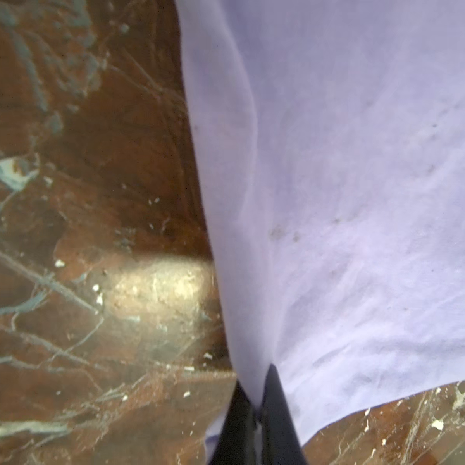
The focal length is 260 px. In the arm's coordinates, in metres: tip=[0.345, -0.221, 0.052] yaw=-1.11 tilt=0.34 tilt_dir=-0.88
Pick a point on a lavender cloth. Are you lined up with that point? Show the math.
Lavender cloth: at (409, 134)
Going straight down, the gripper lands at: (229, 307)
Gap right in the image ≈ 0.068 m
Gap up in the image ≈ 0.077 m
Image right, in the arm's axes = (cos(yaw), sin(yaw)) = (cos(-1.11), sin(-1.11)) = (0.445, -0.896)
Image up, in the arm's axes = (-sin(yaw), cos(yaw)) = (0.896, 0.445)
Move = gap right * image right + gap up * image up = 0.068 * (0.445, -0.896) + 0.077 * (0.896, 0.445) = (0.099, -0.027) m
Goal = tip + move = (0.345, -0.221) + (0.099, -0.027) = (0.444, -0.248) m
Distance to move = sqrt(0.099^2 + (-0.027)^2) = 0.103 m
Lined up (within 0.02 m)? 0.103 >= 0.02, so no
